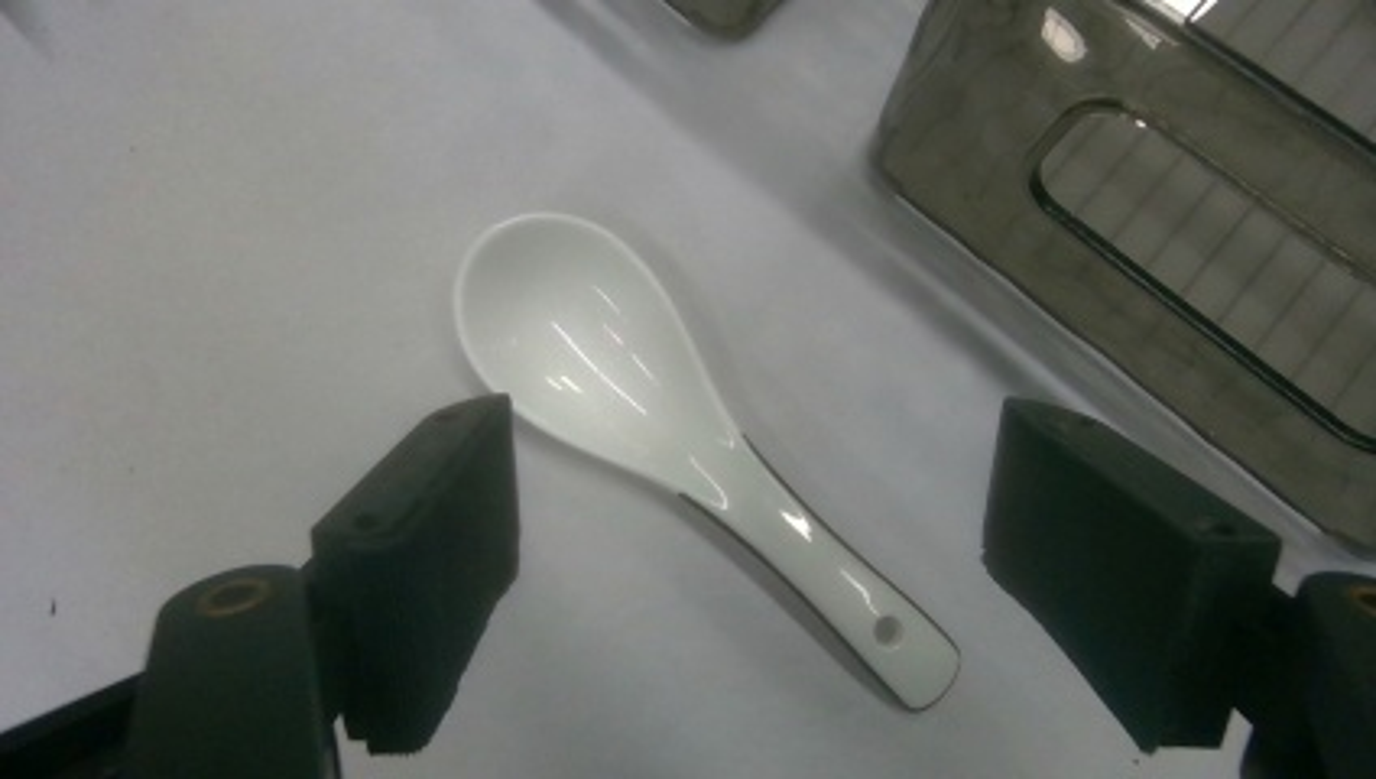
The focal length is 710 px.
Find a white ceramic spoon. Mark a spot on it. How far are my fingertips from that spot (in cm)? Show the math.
Where the fingertips would meet: at (742, 431), depth ≈ 11.2 cm
White ceramic spoon: at (650, 404), depth ≈ 14.9 cm
Ahead = object depth - fingertip depth = 14.9 - 11.2 = 3.7 cm
Right of the fingertips ≈ -1.6 cm
Down from the fingertips ≈ -0.4 cm
Straight-line distance = sqrt(ahead^2 + right^2 + down^2) = sqrt(3.7^2 + (-1.6)^2 + (-0.4)^2) = 4.1 cm
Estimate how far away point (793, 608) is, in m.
0.154
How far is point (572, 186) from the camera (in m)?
0.174
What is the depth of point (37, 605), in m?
0.154
